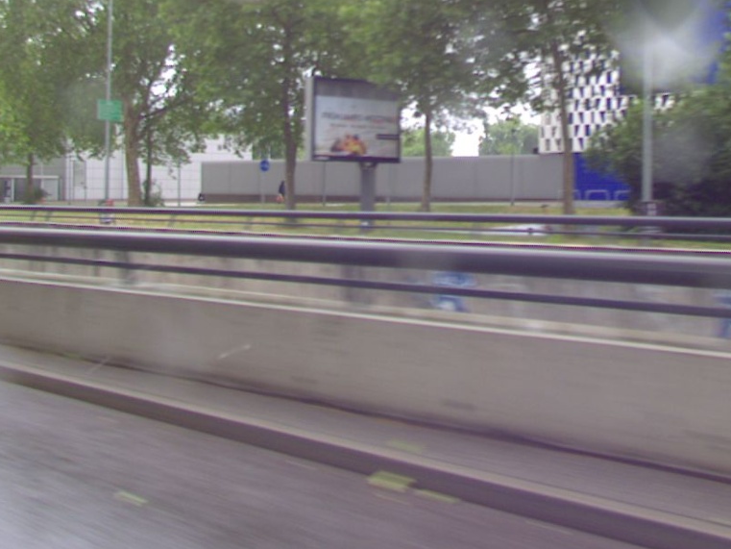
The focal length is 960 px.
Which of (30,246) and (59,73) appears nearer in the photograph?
(30,246)

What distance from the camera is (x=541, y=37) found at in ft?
96.5

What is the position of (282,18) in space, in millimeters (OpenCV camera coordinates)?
(-3003, -9079, 34582)

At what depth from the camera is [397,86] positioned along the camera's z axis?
34.1m

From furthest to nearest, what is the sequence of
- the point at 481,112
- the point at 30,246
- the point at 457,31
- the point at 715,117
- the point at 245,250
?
the point at 481,112 > the point at 715,117 > the point at 457,31 > the point at 30,246 > the point at 245,250

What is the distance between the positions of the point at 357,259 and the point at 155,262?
5.65 metres

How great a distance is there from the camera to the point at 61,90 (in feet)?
199

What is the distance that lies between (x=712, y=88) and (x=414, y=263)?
2181cm

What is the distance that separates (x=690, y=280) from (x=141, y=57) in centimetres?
4554

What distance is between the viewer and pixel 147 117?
224 feet

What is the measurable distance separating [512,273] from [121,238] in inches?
391

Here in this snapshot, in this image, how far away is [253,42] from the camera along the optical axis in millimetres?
39208

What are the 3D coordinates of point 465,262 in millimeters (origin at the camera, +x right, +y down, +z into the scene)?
(1567, -180, 14836)

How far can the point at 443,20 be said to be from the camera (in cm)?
2740

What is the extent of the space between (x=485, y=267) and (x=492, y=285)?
10.5 inches

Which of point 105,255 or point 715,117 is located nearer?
point 105,255

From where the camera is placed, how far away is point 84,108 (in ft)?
221

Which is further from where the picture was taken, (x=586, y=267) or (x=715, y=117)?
(x=715, y=117)

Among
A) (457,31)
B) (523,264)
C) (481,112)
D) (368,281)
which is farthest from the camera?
(481,112)

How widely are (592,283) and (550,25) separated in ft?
56.4

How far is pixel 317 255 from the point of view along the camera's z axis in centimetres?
1697

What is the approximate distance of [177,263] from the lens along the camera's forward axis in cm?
1968

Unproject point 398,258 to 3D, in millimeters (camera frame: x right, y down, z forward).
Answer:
(554, -264, 15742)
